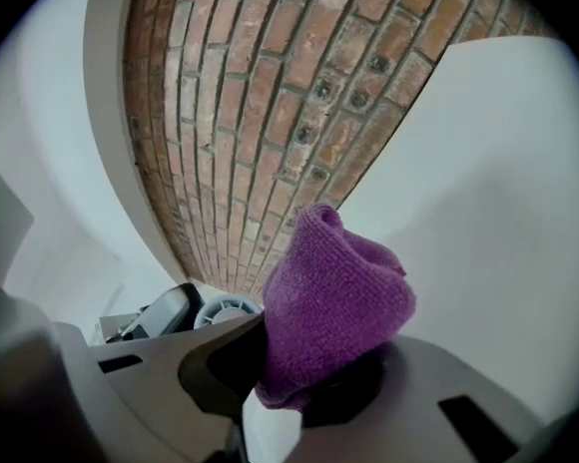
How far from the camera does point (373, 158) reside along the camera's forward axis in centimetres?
27.8

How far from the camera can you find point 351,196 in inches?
13.43

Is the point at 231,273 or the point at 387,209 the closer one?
the point at 387,209

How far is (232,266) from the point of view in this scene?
0.78 m

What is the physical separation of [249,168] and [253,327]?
36.2cm

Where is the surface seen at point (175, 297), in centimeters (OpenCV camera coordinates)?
(-9.3, 5.4, 9.8)

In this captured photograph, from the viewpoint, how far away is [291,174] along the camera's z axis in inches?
13.65

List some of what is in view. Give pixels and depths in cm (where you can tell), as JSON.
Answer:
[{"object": "fan", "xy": [222, 311]}, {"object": "purple cloth", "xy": [334, 301], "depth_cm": 6.1}]

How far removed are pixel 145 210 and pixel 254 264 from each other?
1.793ft

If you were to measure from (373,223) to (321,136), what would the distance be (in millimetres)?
195

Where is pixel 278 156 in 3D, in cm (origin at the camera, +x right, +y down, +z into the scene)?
(-2.5, -17.0, 32.2)

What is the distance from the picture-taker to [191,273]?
1.09 metres

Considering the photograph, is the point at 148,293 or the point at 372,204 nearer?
the point at 372,204

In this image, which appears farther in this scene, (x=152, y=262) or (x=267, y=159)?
(x=152, y=262)

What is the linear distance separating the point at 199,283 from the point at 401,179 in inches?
58.65

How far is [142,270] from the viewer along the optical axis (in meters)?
0.70

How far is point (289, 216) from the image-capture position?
441 millimetres

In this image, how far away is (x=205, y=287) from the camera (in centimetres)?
117.7
